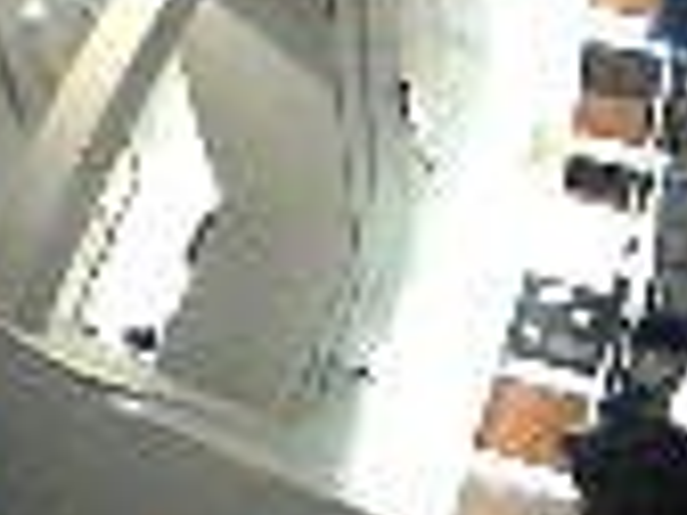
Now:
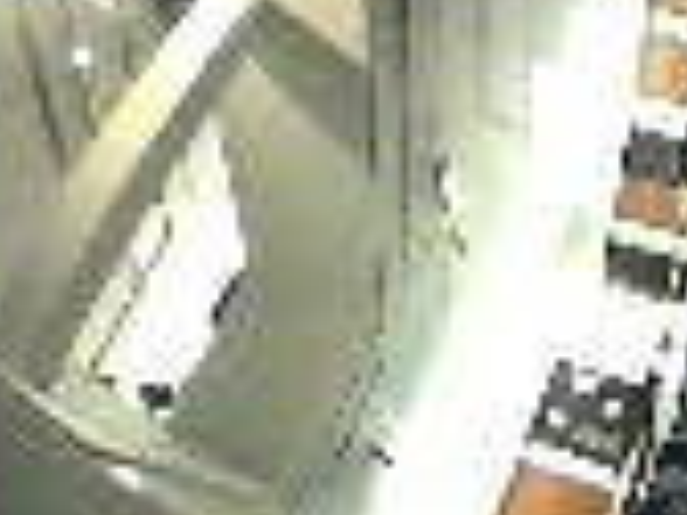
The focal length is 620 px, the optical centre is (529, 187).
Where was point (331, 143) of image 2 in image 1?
[294, 68]
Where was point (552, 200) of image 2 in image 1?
[513, 116]
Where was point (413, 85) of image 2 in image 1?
[371, 9]
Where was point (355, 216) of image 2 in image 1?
[323, 141]
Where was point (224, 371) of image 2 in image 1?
[206, 308]
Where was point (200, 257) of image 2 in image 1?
[170, 197]
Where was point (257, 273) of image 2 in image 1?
[230, 207]
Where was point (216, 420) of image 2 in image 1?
[203, 357]
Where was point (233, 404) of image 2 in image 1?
[217, 339]
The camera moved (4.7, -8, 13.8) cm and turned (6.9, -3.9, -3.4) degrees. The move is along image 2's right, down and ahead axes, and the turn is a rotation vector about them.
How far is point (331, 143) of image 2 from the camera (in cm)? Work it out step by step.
In image 1: (294, 68)
Lens distortion: too large to triangulate
Depth by eye ~ 377.3 cm
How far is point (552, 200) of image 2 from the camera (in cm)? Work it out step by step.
In image 1: (513, 116)
Lens distortion: small
Corrected for the turn = (513, 116) rotated by (-6.9, 3.9, 3.4) degrees = (557, 191)
Parallax in y = 191 - 200 = -9 px, too small to triangulate
Depth by eye ~ 622.8 cm
